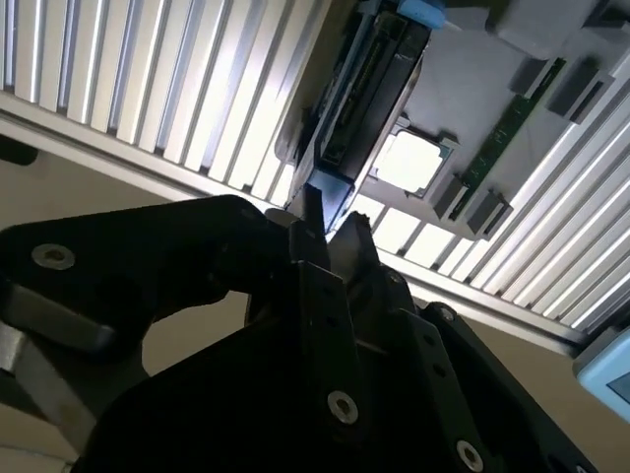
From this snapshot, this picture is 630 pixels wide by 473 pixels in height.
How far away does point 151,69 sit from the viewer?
0.980 feet

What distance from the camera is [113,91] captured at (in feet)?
1.01

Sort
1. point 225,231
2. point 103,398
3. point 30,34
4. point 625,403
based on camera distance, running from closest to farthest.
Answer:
point 103,398, point 225,231, point 30,34, point 625,403

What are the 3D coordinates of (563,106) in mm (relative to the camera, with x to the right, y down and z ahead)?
(185, -94, 285)

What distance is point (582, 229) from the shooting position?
0.36 meters

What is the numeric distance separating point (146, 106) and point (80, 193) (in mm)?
1137

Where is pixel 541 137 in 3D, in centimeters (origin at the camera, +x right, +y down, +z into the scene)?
(18.3, -7.7, 30.9)

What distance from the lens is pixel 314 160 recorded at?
17.3 centimetres

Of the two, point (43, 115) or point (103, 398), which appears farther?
point (43, 115)

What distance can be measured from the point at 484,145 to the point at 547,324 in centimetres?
23.5

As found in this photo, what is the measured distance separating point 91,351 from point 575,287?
44.8 centimetres

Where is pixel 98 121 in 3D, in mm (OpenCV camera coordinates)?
(-178, -94, 322)

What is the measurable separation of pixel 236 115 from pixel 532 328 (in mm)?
384

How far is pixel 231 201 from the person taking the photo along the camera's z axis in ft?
0.38

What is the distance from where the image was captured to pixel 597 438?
1.96 metres

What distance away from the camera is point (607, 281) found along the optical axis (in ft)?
1.27

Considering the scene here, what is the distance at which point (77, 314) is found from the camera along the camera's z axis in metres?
0.06

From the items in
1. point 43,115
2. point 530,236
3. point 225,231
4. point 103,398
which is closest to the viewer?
point 103,398

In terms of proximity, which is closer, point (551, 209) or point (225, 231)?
point (225, 231)

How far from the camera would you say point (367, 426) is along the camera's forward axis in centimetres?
6.5

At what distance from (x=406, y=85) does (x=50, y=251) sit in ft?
0.44

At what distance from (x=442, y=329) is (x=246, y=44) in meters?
0.26

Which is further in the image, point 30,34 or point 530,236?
point 530,236
